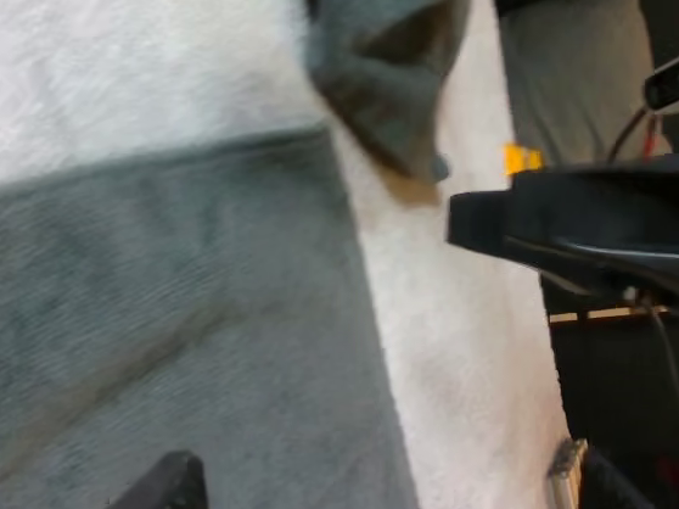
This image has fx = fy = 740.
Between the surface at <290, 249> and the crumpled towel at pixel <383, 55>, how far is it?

The distance is about 11.2 cm.

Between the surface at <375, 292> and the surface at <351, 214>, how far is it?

The distance is about 4.4 cm.

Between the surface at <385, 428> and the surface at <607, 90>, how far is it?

The distance is about 89.1 cm.

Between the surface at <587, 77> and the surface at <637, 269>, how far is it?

The distance is about 99.1 cm.

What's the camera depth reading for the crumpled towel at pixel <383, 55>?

Roughly 36.3 cm.

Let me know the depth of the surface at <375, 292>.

38.3 cm or so.

